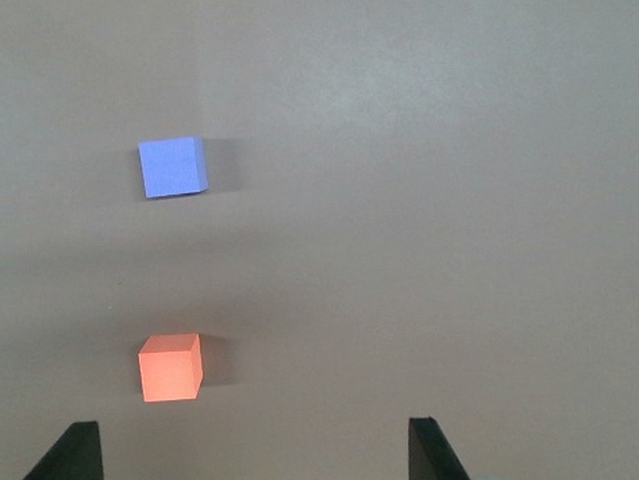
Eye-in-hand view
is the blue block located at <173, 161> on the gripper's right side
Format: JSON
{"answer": false}

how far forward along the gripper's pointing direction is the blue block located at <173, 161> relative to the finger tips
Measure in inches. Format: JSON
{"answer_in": 16.5}

